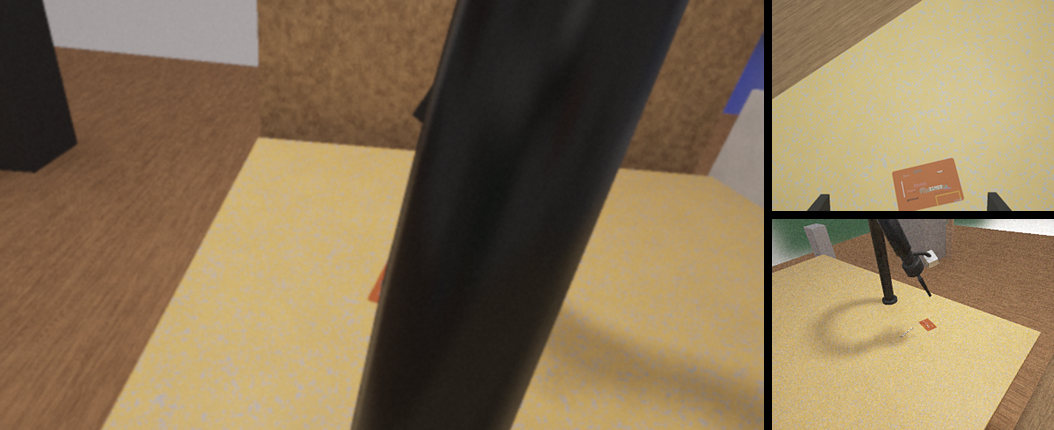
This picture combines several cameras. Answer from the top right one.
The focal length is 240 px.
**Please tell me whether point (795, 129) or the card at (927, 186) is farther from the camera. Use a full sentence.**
Depth comparison of point (795, 129) and the card at (927, 186): the farther is point (795, 129).

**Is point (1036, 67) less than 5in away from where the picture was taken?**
no

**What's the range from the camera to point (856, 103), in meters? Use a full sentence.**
Relative to the camera, point (856, 103) sits at a depth of 0.37m.

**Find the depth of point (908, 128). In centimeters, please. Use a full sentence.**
Relative to the camera, point (908, 128) sits at a depth of 34cm.

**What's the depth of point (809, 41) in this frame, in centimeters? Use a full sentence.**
Measured from the camera, point (809, 41) is 144cm away.

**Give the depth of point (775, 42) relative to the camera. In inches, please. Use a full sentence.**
The range from the camera to point (775, 42) is 59in.

